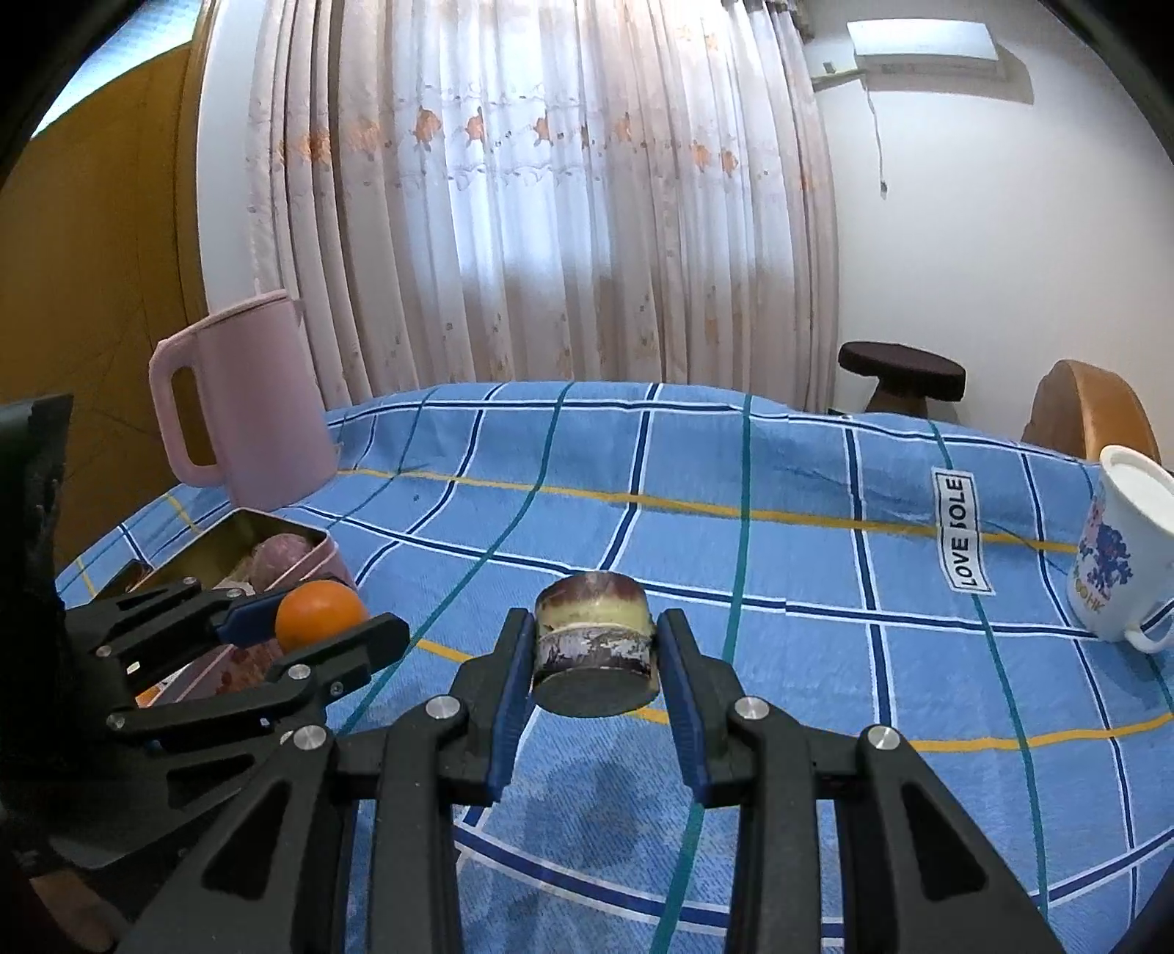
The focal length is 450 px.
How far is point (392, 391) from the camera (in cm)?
99.3
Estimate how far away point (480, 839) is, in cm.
12.6
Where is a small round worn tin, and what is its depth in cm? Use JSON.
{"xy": [593, 660], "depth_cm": 10.2}
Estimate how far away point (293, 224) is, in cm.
67.4
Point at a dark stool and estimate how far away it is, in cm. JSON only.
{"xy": [910, 376], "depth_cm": 142.7}
